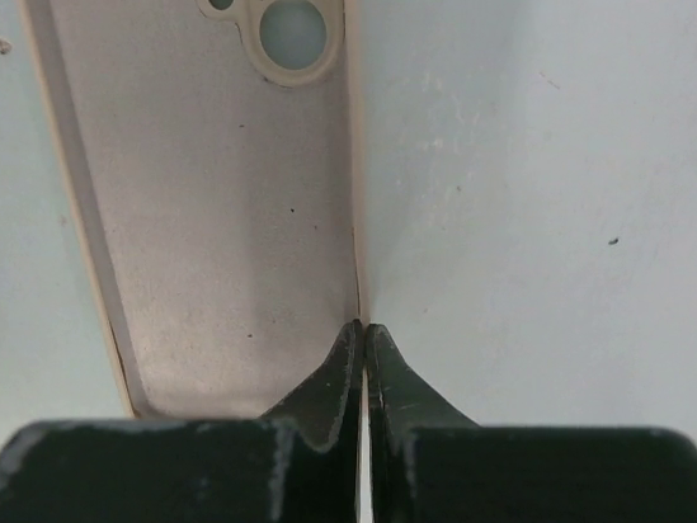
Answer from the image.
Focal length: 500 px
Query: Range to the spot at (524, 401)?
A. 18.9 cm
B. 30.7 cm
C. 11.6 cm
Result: A
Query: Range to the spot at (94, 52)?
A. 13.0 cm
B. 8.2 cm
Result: A
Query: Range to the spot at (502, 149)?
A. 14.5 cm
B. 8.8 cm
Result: A
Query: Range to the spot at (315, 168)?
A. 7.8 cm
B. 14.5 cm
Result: B
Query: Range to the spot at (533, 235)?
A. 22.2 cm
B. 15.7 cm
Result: B
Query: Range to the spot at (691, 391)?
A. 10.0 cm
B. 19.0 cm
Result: B
